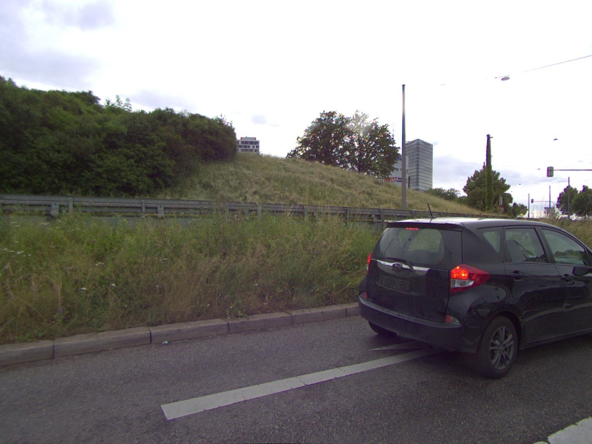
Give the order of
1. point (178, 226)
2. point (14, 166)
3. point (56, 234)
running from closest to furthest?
point (56, 234) → point (178, 226) → point (14, 166)

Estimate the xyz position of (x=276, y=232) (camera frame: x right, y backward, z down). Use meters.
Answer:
(-0.39, -7.36, 0.21)

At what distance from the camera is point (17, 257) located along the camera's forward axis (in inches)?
198

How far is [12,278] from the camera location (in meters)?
4.53

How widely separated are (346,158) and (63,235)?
1894 inches

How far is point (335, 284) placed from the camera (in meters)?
6.72

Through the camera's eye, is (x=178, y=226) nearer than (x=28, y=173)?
Yes

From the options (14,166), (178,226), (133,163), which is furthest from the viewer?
(133,163)

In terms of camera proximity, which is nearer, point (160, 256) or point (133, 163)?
point (160, 256)

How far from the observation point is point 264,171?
105 feet

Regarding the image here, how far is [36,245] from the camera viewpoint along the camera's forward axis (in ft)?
18.1

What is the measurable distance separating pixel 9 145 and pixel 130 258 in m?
18.5

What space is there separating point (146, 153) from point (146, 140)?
1.27 m

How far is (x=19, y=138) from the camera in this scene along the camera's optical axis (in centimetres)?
1883

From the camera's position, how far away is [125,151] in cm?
2215

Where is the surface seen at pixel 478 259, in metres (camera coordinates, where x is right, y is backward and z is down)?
(1.85, -3.81, 0.36)

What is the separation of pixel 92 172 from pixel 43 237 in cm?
1650

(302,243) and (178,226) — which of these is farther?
(302,243)

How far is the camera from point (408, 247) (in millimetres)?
4087

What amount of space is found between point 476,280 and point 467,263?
204mm

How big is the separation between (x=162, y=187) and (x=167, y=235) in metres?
19.4

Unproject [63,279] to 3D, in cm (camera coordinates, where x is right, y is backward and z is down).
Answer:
(-311, -472, 74)

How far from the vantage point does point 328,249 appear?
288 inches
